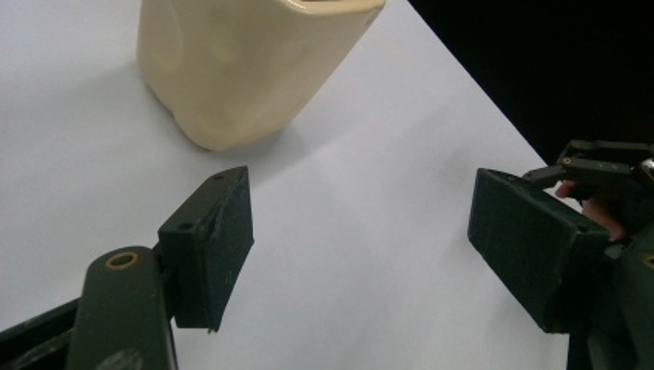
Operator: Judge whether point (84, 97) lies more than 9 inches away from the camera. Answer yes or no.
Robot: No.
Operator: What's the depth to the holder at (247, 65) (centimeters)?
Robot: 14.0 centimeters.
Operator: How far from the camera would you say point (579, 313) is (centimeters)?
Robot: 7.3 centimeters.
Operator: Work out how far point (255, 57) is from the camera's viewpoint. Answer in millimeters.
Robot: 136 millimeters.
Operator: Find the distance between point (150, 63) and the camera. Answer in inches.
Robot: 7.1 inches.
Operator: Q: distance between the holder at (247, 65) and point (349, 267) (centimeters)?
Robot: 14.0 centimeters.
